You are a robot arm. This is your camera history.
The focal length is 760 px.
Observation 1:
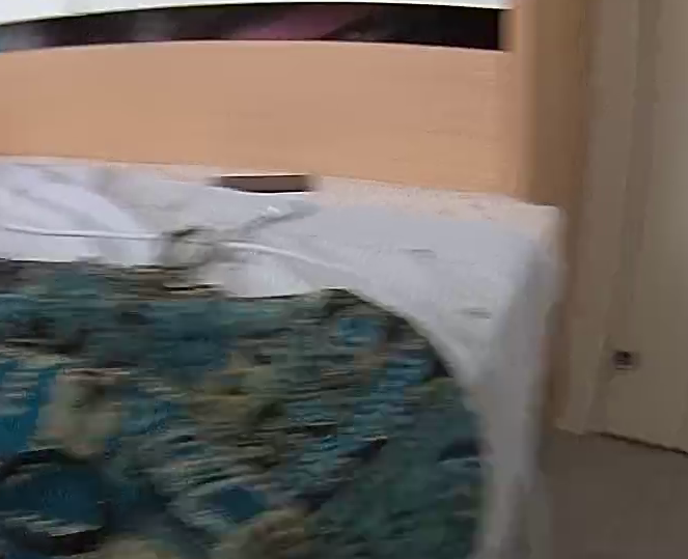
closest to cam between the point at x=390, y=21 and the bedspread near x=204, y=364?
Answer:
the bedspread near x=204, y=364
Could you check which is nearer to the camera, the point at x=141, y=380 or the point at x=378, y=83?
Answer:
the point at x=141, y=380
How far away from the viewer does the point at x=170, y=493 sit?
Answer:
21.9cm
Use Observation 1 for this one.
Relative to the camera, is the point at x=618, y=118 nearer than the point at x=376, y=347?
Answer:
nope
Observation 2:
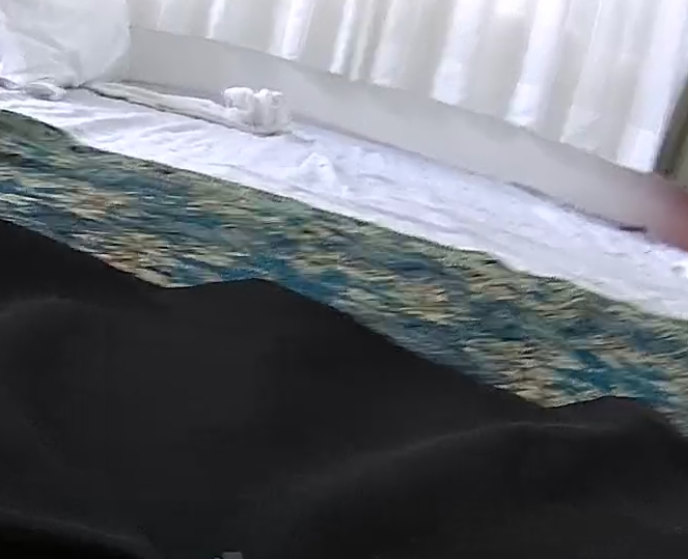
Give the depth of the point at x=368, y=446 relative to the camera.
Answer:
24.3cm
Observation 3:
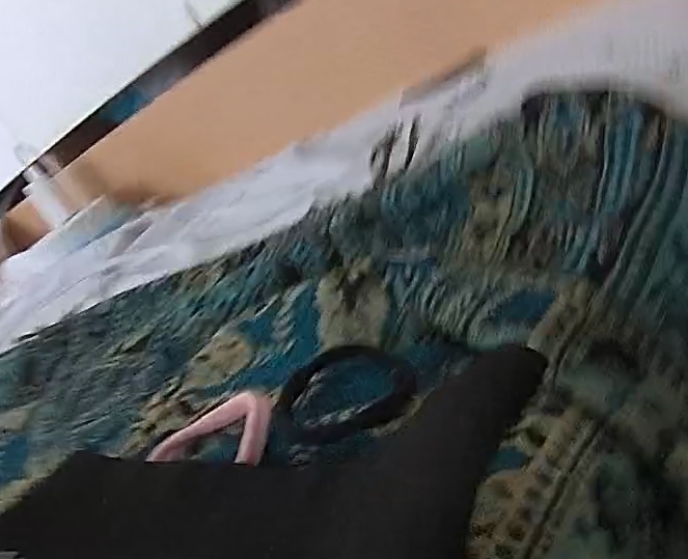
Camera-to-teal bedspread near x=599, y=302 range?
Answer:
22.0cm
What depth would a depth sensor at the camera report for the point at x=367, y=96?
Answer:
70.5cm
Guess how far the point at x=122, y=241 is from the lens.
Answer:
74.2cm
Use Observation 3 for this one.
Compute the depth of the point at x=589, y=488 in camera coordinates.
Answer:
17.9cm
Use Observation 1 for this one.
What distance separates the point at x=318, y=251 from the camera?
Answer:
44.0cm
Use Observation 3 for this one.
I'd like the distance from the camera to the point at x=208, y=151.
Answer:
83.2cm
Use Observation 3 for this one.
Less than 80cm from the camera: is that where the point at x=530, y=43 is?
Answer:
yep
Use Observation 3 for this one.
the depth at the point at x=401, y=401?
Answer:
21.8cm
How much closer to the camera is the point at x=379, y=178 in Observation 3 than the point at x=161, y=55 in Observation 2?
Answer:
138.7cm
